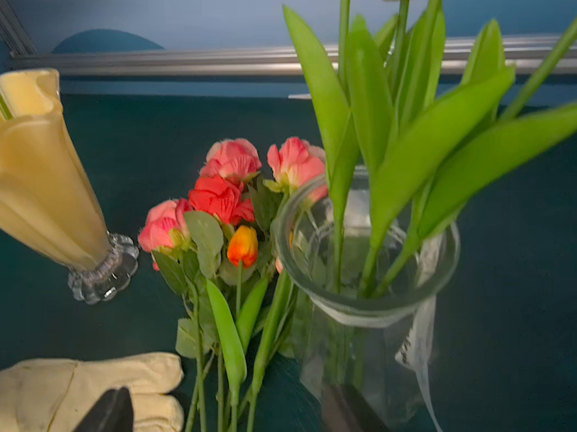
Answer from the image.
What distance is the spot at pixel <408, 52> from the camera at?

19.7 centimeters

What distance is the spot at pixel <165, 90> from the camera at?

68.2 centimeters

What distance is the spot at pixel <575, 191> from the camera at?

45.0 centimeters

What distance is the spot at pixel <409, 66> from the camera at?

19.4 centimeters

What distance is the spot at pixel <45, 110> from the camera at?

28.1 centimeters

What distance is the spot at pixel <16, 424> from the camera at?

33.3 centimeters

